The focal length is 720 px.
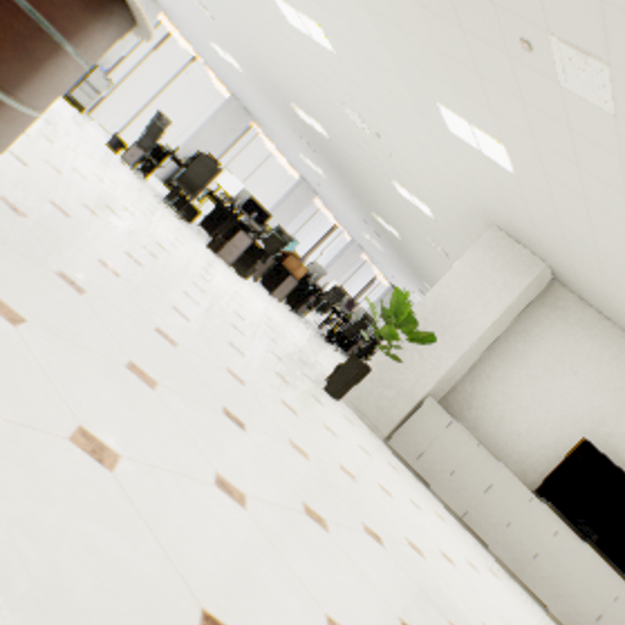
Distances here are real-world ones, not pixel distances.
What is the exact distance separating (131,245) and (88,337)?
327 centimetres

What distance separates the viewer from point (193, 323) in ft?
18.2

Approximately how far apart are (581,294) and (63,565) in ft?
25.7

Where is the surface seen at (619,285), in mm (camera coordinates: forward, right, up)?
(7063, 3229, 283)

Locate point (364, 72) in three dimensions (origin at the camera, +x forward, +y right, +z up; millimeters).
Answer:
(8440, 662, 2793)

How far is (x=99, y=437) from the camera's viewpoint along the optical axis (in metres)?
2.44

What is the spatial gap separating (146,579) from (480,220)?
27.4 ft

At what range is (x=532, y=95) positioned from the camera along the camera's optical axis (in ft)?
17.3

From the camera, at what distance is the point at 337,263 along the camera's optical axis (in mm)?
26665

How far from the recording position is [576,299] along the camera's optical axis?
8662mm

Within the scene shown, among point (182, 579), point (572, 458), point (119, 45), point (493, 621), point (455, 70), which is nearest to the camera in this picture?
point (182, 579)

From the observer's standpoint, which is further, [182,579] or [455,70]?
[455,70]

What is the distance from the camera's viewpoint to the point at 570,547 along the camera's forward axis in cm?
711

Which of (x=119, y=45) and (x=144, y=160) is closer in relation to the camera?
(x=144, y=160)

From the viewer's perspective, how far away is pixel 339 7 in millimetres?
7323

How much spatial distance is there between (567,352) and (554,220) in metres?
2.08

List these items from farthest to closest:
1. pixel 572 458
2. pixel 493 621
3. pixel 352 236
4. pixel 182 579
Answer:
pixel 352 236 > pixel 572 458 > pixel 493 621 > pixel 182 579

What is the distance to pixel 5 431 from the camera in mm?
2027

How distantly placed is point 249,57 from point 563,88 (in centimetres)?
967

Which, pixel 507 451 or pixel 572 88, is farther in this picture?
pixel 507 451

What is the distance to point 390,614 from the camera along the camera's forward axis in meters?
3.11

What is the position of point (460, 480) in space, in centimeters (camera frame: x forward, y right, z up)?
(794, 171, -191)

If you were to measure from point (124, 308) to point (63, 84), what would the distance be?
1510 millimetres
